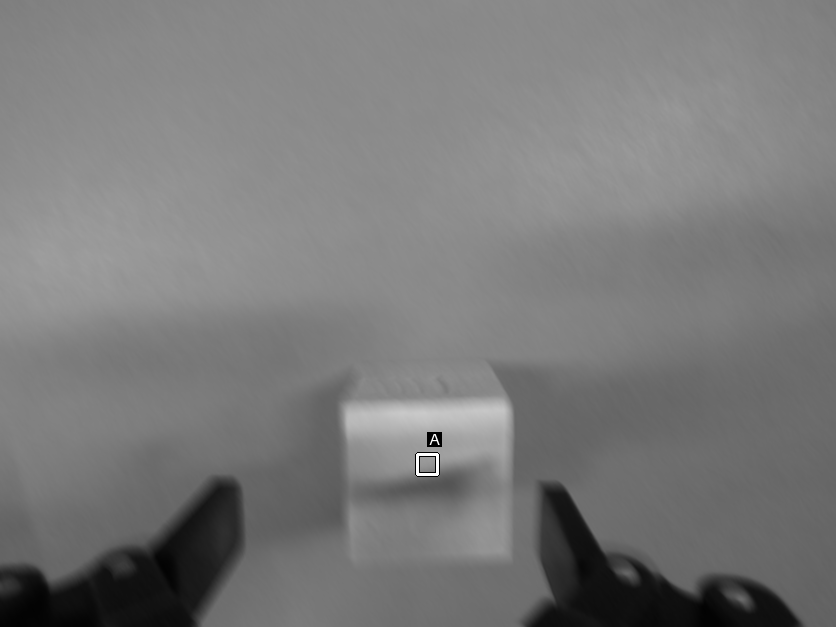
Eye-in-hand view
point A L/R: right
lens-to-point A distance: 7in
